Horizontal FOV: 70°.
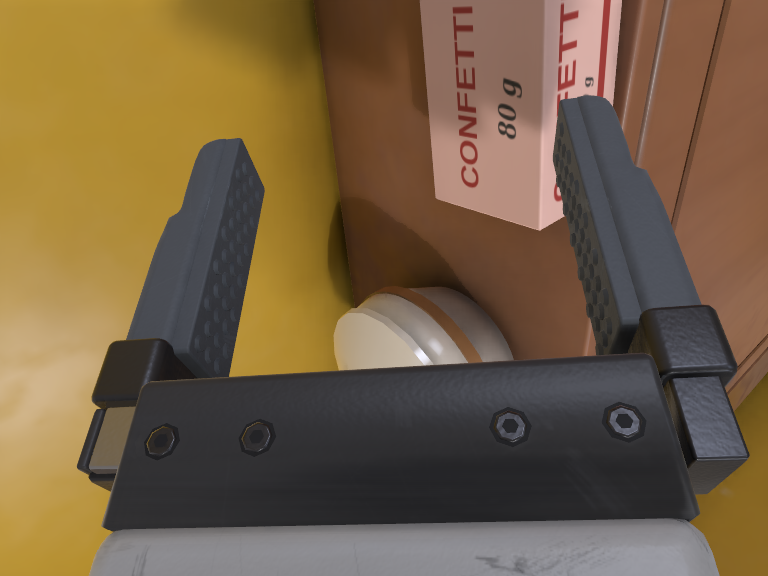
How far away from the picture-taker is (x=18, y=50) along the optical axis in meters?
0.197

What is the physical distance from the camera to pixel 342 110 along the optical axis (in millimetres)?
276

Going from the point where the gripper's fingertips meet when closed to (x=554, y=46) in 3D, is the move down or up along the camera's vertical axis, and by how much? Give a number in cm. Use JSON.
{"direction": "up", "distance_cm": 2.9}

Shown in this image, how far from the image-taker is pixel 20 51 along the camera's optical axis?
19.7 cm

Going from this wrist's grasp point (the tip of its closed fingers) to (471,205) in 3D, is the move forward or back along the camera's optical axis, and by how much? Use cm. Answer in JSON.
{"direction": "forward", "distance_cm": 5.5}

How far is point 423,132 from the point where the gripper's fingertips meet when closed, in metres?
0.116

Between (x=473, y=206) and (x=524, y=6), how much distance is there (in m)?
0.062

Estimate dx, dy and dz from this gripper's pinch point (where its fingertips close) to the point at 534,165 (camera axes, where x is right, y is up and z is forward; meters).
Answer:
(0.039, 0.002, 0.028)

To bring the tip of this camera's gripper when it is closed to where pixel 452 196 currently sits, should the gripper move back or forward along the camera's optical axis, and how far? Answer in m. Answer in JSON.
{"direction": "forward", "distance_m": 0.060}

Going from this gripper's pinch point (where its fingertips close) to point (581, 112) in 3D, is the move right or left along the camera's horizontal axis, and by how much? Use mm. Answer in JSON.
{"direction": "right", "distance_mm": 36}

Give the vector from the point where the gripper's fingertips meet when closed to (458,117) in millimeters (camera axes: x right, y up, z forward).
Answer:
(19, 20, 43)

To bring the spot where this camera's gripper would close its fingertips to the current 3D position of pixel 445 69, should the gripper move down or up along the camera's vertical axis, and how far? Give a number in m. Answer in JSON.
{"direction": "up", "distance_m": 0.033}

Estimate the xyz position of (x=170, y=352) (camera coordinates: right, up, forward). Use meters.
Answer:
(-0.036, -0.011, 0.092)

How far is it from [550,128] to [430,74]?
0.044 metres

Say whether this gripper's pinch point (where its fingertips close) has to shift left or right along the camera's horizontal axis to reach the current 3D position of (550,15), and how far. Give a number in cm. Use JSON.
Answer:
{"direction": "right", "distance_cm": 3.7}

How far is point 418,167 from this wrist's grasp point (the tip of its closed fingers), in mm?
125

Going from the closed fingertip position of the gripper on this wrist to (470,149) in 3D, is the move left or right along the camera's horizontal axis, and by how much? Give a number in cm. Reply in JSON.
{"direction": "right", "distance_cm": 2.3}

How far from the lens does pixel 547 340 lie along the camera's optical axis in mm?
231

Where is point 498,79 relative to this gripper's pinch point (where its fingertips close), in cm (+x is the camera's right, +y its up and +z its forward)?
(2.8, 2.5, 2.5)

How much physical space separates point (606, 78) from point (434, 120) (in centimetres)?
5.2
